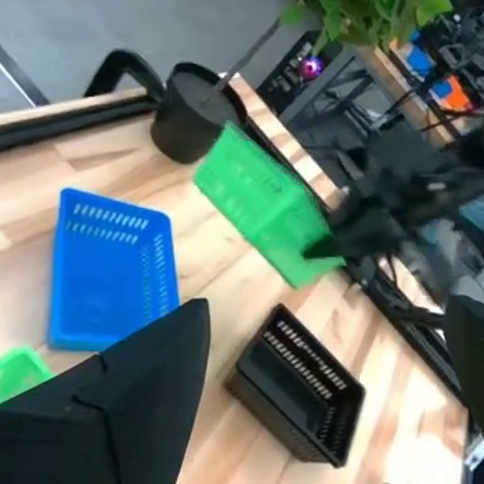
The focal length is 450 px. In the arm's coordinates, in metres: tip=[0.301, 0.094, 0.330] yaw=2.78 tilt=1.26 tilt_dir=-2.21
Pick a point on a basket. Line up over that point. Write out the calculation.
Basket: pixel (255, 208)
Where the gripper would land: below the picture
Gap right in the picture ≈ 0.076 m
Gap up in the picture ≈ 0.235 m
Picture right, in the arm's axes = (cos(yaw), sin(yaw)) = (cos(2.78), sin(2.78)) = (-0.935, 0.354)
Picture up, in the arm's axes = (-sin(yaw), cos(yaw)) = (-0.354, -0.935)
Move = gap right × picture right + gap up × picture up = 0.076 × (-0.935, 0.354) + 0.235 × (-0.354, -0.935) = (-0.154, -0.193) m
Target = tip + move = (0.301, 0.094) + (-0.154, -0.193) = (0.147, -0.099) m
Distance to move = √((-0.154)² + (-0.193)²) = 0.247 m
Lined up to begin with (within 0.02 m)? 0.247 ≥ 0.02, so no
